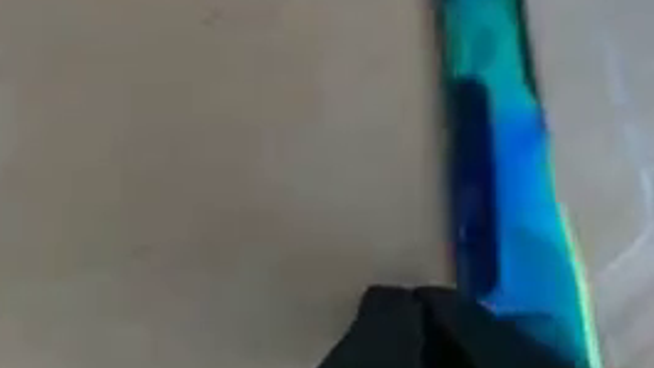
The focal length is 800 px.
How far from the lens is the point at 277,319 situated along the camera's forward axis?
0.089 m

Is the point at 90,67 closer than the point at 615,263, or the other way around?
the point at 90,67

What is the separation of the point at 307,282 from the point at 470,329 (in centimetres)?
1.8

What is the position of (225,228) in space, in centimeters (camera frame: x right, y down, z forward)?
(-1.1, 0.5, 8.6)

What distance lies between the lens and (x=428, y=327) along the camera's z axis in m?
0.090

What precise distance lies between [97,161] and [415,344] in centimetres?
3.9

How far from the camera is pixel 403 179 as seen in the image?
91 mm

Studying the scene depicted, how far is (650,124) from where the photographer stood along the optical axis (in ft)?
0.321

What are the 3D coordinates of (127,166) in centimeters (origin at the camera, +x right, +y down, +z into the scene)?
(-2.1, -0.2, 8.4)

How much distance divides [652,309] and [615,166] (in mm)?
23

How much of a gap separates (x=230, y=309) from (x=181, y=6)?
0.033 metres

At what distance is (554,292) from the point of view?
98 mm

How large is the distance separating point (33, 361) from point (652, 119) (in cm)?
7.8

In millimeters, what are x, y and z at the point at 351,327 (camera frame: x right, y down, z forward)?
(3, 16, 89)

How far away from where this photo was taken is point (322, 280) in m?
0.090

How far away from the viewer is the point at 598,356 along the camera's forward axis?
105 millimetres

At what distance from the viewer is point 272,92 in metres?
0.083

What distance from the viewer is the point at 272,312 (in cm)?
8.9
